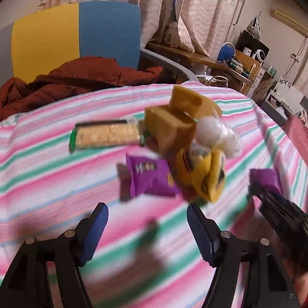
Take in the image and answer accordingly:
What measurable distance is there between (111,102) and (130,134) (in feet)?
0.368

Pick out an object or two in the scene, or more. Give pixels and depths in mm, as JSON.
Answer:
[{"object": "purple packet", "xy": [150, 179], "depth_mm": 148}]

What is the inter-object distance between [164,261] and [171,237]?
0.028m

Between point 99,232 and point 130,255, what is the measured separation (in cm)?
5.3

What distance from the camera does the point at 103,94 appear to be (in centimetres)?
28.6

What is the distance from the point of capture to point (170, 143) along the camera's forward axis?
0.195 metres

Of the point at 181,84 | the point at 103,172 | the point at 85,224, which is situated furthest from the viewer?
the point at 181,84

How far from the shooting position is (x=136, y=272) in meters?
0.104

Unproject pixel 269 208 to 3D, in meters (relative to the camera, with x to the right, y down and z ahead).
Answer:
(0.144, 0.063, 0.128)

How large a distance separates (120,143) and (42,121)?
0.164 meters

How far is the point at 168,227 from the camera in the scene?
0.468 ft

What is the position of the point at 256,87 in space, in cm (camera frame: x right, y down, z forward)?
(153.7, -103.3, 162.4)

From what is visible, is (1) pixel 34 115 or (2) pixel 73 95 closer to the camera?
(1) pixel 34 115

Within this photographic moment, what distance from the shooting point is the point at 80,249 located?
0.199ft

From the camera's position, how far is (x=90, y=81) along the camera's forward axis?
1.100 feet

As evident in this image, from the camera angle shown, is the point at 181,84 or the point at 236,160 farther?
the point at 181,84

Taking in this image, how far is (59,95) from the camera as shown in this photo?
0.312 metres

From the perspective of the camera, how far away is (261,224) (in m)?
0.159
